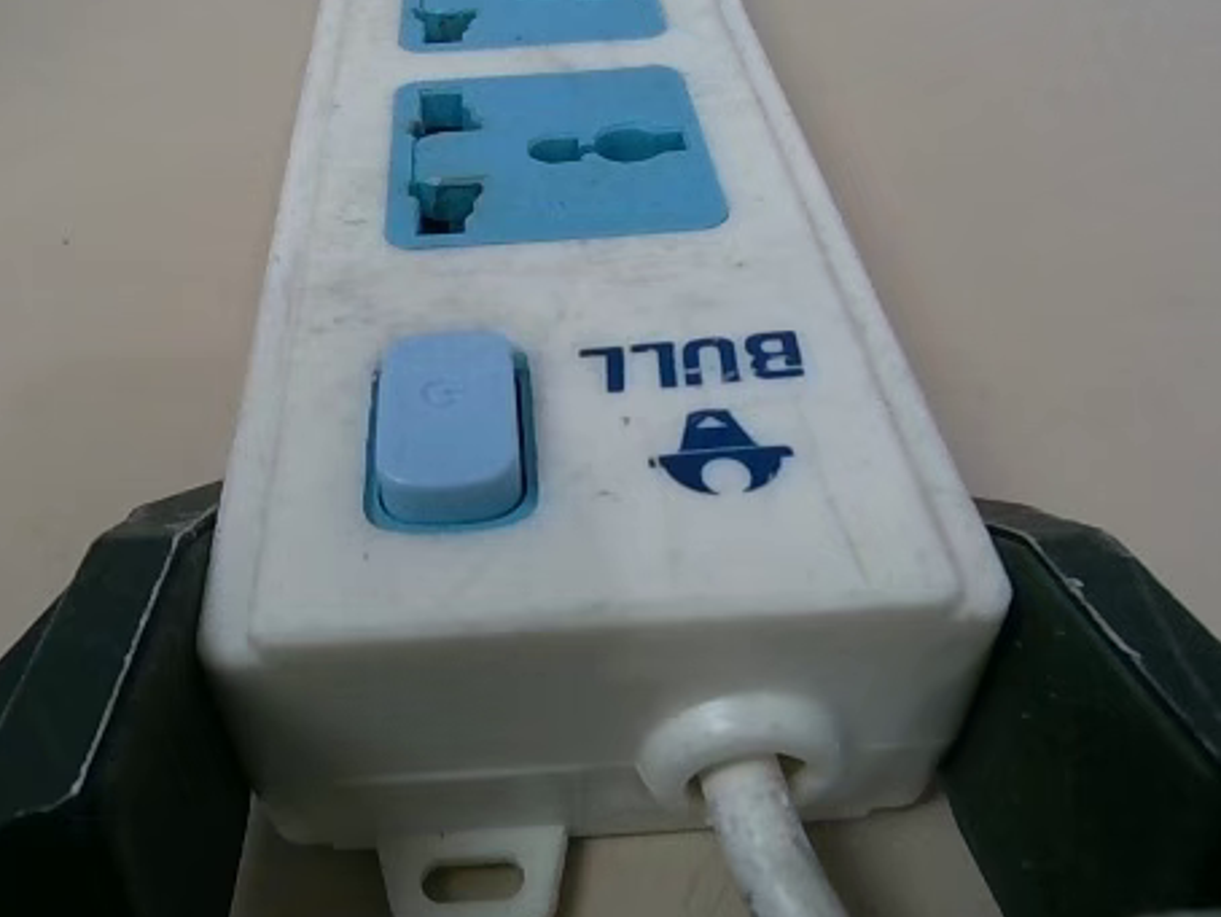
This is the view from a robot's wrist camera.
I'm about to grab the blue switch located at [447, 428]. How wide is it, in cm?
1.1 cm
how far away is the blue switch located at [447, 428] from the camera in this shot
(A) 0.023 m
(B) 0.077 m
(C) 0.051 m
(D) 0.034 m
B
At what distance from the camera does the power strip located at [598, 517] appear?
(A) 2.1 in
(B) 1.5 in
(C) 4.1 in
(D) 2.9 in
D
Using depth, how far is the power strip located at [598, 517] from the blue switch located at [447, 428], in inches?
0.5 in
